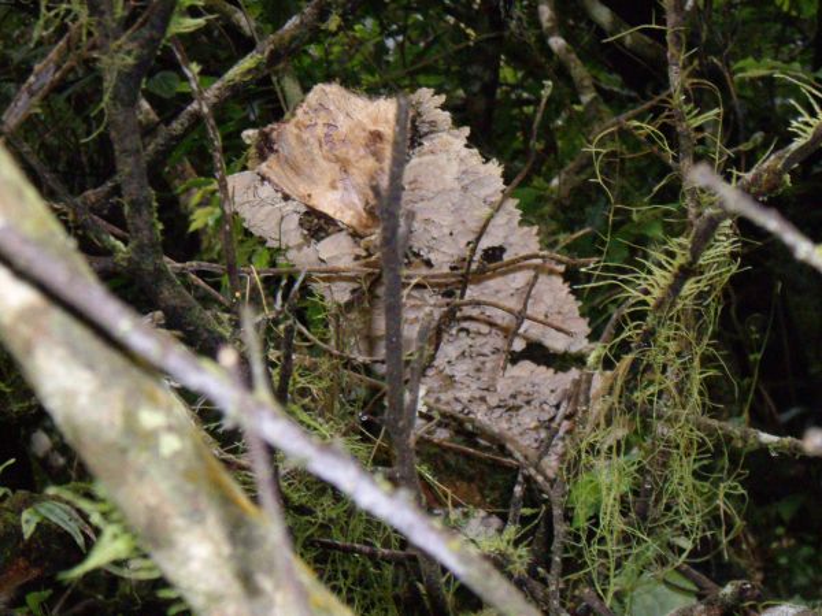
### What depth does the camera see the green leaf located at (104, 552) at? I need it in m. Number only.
1.22

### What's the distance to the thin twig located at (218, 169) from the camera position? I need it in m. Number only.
1.56

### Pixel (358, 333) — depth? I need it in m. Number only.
1.85

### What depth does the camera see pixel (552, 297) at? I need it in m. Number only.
1.91

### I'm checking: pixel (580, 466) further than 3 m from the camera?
No

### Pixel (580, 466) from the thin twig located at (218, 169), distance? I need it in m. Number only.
0.56

